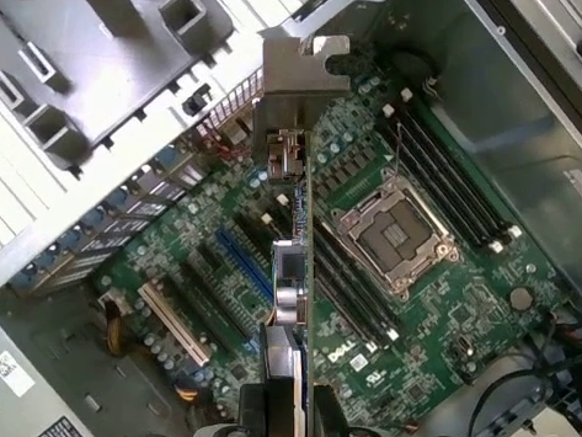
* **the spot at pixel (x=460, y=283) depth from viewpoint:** 43 centimetres
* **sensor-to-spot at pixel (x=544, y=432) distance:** 35 centimetres
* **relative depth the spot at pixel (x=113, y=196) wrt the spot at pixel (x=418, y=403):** -14 centimetres
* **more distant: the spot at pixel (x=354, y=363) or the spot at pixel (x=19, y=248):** The spot at pixel (x=354, y=363)
